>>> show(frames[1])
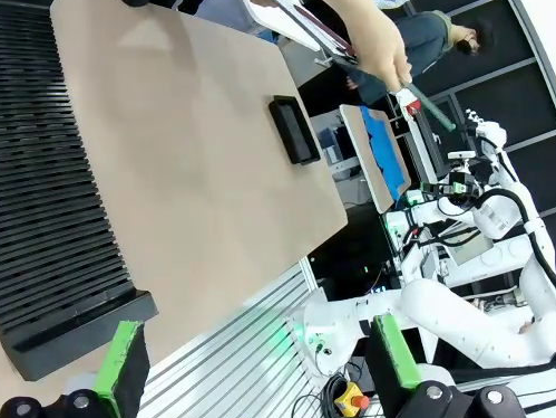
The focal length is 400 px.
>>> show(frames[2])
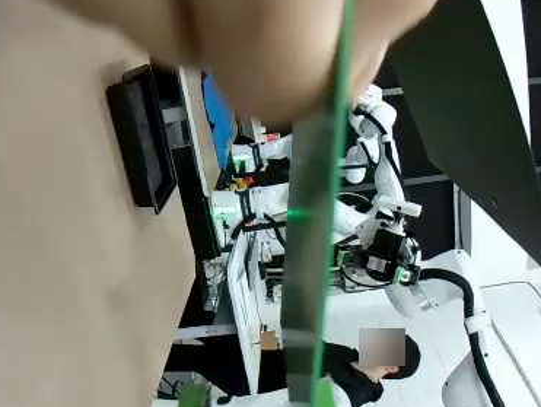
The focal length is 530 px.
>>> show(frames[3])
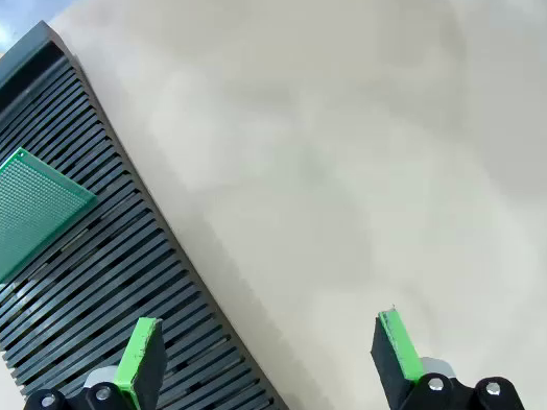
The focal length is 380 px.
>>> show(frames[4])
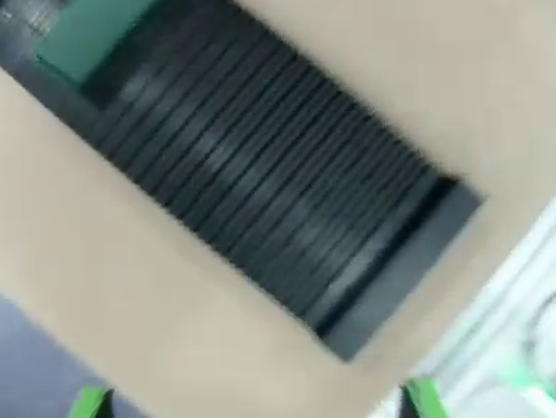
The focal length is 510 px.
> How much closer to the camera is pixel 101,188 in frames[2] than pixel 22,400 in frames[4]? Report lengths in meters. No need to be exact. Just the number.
0.8
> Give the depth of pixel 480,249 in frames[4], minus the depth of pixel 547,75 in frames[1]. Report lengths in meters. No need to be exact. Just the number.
-3.2
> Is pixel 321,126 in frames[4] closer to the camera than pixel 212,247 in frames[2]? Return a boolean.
True
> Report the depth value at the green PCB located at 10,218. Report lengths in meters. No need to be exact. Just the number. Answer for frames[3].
0.2
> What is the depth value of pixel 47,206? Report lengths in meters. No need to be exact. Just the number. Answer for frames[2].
0.4
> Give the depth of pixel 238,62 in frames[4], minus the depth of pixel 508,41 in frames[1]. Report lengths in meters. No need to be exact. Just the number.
-3.4
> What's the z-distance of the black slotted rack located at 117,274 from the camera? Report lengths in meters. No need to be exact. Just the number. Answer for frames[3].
0.2
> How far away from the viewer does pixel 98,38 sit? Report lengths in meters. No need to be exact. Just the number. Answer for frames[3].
0.3
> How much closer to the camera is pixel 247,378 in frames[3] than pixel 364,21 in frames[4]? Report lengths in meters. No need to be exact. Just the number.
0.2
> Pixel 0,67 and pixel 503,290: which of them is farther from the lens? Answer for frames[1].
pixel 503,290
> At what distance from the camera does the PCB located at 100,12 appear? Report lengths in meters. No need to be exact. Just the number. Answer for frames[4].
0.4
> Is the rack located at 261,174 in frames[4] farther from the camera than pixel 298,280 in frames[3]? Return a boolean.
True
